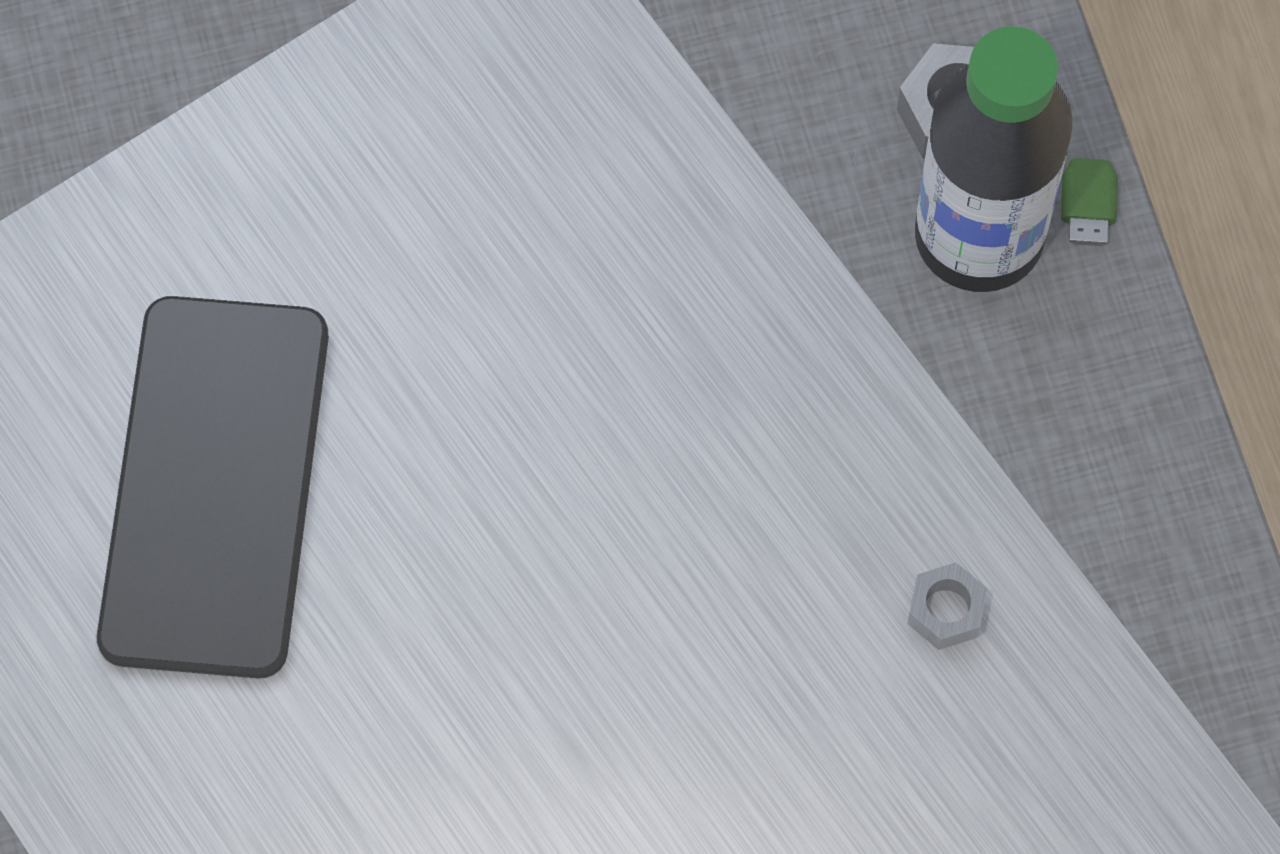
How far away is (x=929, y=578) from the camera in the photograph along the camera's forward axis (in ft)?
4.287

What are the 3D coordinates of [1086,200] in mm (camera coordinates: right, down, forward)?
(167, -85, 1362)

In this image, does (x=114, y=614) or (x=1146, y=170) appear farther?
(x=1146, y=170)

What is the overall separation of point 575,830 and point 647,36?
0.313 m

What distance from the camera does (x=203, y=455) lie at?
1331 millimetres

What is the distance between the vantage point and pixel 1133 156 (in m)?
1.379

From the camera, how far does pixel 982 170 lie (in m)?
1.262

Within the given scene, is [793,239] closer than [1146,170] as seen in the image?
Yes

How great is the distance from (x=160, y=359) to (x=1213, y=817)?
417mm

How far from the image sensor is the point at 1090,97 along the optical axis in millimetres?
1386

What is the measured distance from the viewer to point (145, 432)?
1334mm

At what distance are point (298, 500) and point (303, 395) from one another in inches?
1.61

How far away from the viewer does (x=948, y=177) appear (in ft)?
4.201

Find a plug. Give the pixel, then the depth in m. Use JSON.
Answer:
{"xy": [1089, 200], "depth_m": 1.362}

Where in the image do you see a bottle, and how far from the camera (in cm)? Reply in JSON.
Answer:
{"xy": [993, 163], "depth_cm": 125.9}

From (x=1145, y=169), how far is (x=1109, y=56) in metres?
0.079

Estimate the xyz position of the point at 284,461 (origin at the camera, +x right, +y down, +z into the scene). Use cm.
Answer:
(-13.0, 1.3, 132.9)

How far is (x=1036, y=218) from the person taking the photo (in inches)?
51.44
